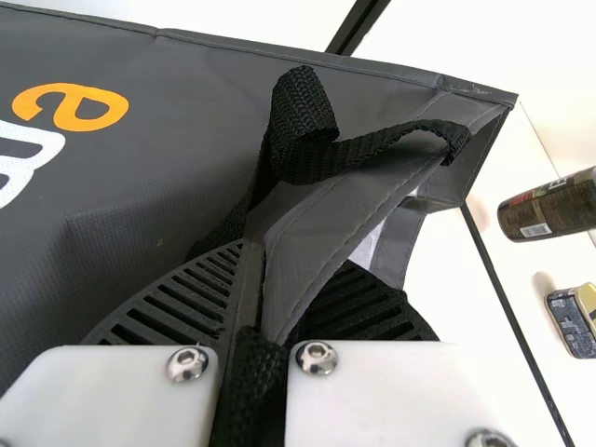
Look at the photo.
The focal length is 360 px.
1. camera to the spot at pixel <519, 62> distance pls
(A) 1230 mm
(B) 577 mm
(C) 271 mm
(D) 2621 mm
(B) 577 mm
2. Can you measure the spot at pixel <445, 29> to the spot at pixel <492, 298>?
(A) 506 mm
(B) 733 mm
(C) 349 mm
(C) 349 mm
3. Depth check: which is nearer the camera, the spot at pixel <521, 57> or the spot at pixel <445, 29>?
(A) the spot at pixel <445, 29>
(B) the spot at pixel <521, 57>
(A) the spot at pixel <445, 29>
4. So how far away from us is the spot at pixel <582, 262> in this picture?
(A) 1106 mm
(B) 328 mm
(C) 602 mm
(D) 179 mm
(C) 602 mm
